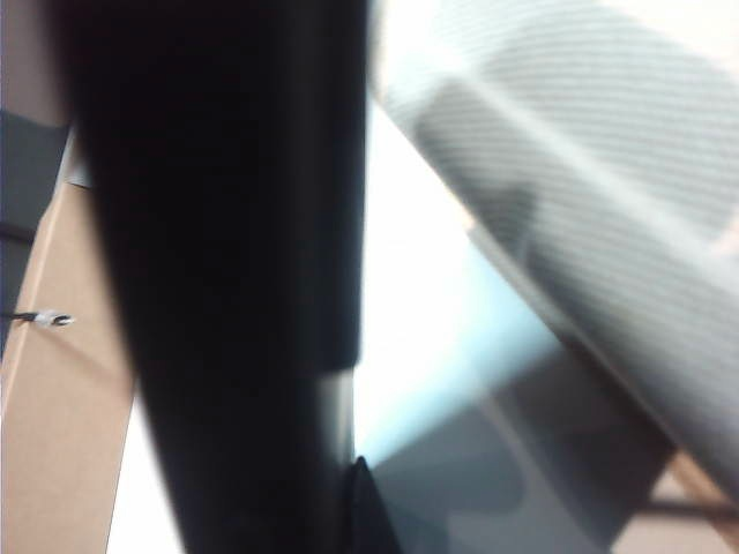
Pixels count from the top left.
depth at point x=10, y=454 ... 296 millimeters.
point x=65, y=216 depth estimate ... 345 millimeters.
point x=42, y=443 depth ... 305 millimeters.
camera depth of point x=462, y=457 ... 128 millimeters.
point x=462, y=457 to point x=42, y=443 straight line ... 283 millimeters.
